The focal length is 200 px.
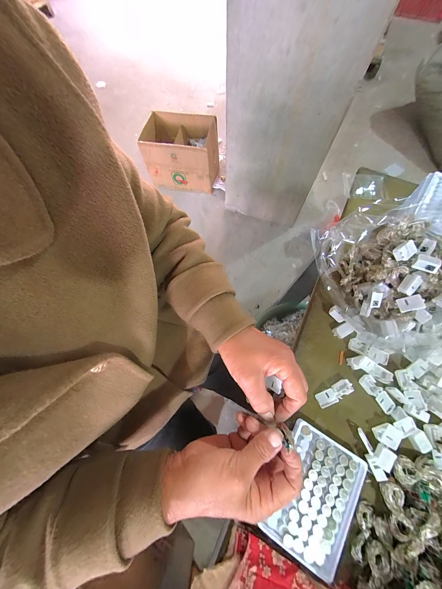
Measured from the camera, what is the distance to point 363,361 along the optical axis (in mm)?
300

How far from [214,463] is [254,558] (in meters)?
0.153

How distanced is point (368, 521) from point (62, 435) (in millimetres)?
361

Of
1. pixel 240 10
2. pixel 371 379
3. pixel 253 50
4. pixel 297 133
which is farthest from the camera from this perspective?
pixel 297 133

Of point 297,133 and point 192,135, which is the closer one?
point 297,133

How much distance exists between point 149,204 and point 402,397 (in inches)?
16.98

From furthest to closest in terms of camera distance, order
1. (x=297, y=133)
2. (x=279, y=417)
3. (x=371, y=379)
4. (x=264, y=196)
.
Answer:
(x=264, y=196), (x=297, y=133), (x=371, y=379), (x=279, y=417)

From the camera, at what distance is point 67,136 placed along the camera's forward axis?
141 millimetres

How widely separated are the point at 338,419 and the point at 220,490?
0.201 m

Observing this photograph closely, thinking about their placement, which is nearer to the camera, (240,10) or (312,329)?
(312,329)

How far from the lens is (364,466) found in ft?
0.847

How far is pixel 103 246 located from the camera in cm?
17.5

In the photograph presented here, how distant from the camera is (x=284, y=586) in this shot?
0.732ft

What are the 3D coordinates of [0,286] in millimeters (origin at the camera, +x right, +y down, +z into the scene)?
(-129, -5, 118)

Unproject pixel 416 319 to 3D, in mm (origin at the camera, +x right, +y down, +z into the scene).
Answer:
(278, 35, 289)

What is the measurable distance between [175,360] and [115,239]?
0.232 meters

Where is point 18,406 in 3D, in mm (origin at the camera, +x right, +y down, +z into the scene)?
(-114, 63, 114)

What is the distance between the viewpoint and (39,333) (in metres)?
0.143

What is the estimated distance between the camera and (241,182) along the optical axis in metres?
1.087

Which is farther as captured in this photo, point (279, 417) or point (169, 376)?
point (169, 376)

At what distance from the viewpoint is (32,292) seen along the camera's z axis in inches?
5.25

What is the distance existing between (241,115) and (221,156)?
0.687m

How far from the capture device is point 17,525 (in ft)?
0.612
